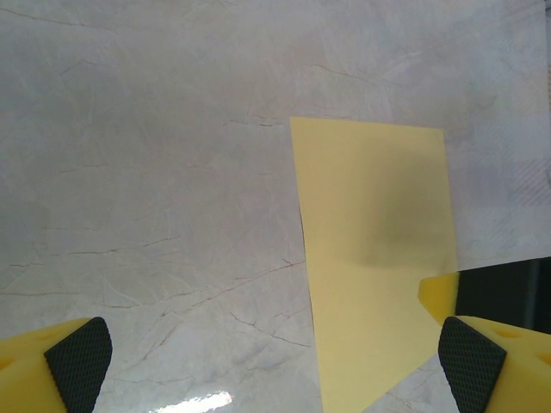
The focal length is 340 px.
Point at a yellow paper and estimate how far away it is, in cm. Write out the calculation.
Location: (374, 189)
Endpoints: (366, 123), (395, 382)
Apparent span = √((395 - 366)² + (382 - 123)²) = 261 px
True span ≈ 19.5 cm
Depth = focal length · true span / apparent span = 340 · 19.5 / 261 = 25.4 cm
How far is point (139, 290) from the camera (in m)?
0.142
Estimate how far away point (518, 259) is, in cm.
43.5
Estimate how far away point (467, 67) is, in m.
0.367
